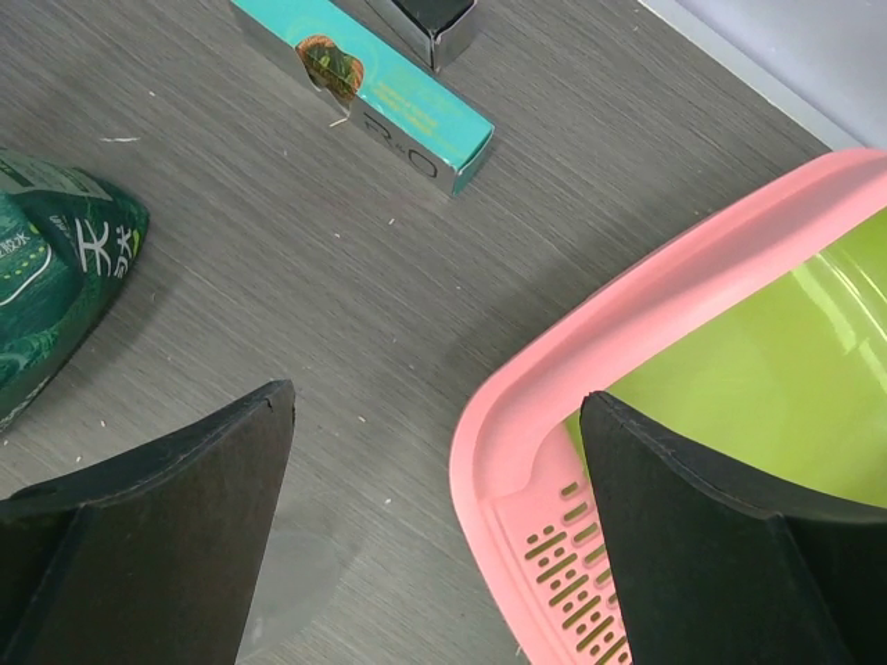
[request] Looking at a transparency of this image from the side where it reads correctly, is the litter box at (756, 312) to the right or left?
[reply] right
[request] Should the operator aim the camera further left or right to frame the teal box at (309, 38) in the middle?
[reply] left
